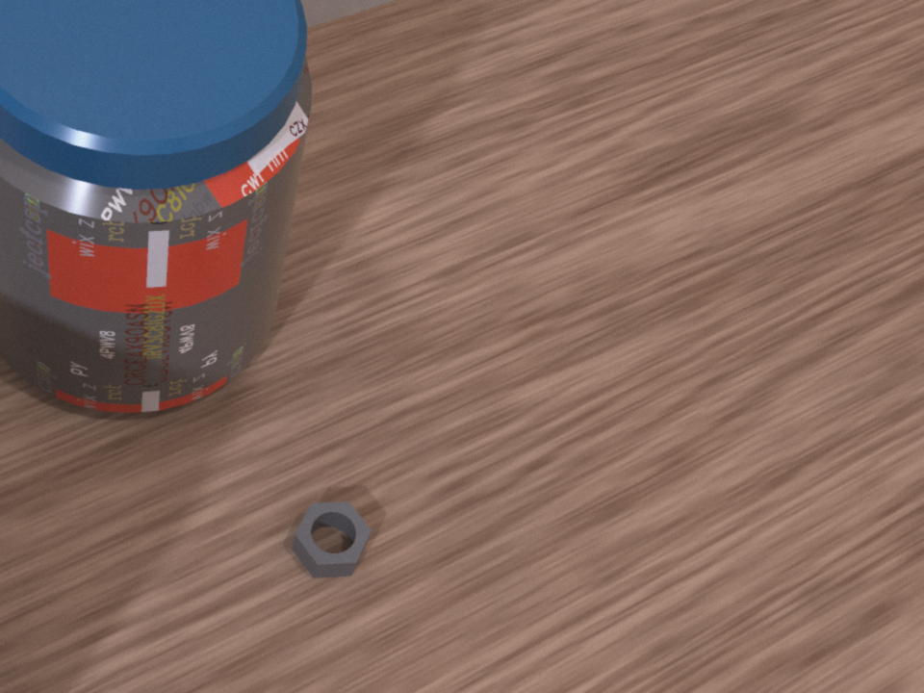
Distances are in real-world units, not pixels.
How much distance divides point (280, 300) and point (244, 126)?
10.9cm

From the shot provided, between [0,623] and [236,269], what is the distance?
9.7cm

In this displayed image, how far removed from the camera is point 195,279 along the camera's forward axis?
1.079 ft

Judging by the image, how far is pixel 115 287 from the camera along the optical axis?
0.324 metres

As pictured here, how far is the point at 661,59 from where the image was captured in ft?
1.571

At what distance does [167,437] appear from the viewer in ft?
1.235

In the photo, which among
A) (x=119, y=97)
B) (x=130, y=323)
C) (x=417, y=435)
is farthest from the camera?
(x=417, y=435)

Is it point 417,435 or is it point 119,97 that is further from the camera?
point 417,435

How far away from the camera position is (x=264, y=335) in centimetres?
38.5

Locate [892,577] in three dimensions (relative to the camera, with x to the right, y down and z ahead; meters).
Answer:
(0.113, 0.061, 0.397)

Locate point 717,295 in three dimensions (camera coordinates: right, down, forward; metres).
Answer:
(0.073, -0.015, 0.434)

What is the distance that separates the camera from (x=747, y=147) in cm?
46.6

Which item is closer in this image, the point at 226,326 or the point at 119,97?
the point at 119,97

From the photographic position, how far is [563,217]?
1.436ft

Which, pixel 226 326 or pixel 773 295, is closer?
pixel 226 326

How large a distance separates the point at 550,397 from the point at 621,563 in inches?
1.96

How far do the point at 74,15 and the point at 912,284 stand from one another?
262 millimetres

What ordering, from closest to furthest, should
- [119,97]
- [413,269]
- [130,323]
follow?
[119,97] → [130,323] → [413,269]

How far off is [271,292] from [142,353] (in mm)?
37

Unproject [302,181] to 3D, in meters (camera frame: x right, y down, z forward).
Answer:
(-0.045, -0.046, 0.426)

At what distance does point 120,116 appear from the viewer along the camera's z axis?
0.961ft

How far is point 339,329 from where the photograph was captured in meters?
0.403

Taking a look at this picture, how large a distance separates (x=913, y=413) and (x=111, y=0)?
248 mm
